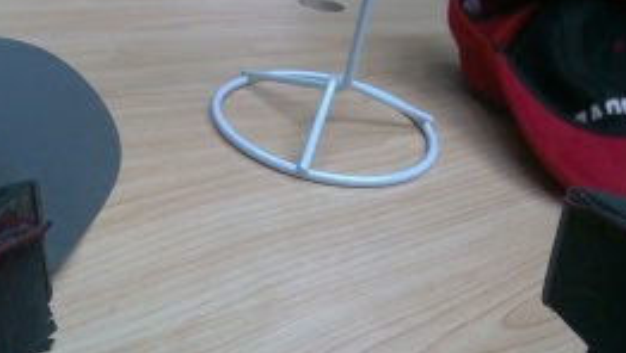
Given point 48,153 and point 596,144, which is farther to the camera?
point 596,144

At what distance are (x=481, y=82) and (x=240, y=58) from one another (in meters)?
0.174

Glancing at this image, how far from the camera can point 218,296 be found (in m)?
0.189

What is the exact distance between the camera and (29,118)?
0.217 m

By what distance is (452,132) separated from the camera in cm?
34.9

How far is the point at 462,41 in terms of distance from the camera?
1.247ft

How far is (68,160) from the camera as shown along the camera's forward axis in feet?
0.711

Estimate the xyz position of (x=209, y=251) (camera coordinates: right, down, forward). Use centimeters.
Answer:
(-4.3, 3.1, 20.8)

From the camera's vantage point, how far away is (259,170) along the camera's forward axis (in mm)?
265

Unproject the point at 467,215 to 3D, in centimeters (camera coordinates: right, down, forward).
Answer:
(7.5, 2.0, 26.8)

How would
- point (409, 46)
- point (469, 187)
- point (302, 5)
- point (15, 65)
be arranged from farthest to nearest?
point (302, 5), point (409, 46), point (469, 187), point (15, 65)

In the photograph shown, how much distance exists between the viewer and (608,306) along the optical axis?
84 millimetres

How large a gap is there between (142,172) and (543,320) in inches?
7.27

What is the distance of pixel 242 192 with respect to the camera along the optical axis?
9.73 inches

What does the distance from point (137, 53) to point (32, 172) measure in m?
0.189

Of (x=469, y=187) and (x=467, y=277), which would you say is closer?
(x=467, y=277)

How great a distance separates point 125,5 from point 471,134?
1.008 ft

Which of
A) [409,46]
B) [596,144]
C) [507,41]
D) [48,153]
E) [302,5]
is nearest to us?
[48,153]

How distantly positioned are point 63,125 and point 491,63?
26.7 centimetres

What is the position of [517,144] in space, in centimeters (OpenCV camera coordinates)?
(13.0, -2.1, 35.2)

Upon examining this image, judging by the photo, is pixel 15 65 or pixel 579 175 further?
pixel 579 175

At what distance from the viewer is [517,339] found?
204 mm

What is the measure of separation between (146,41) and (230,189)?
196 millimetres
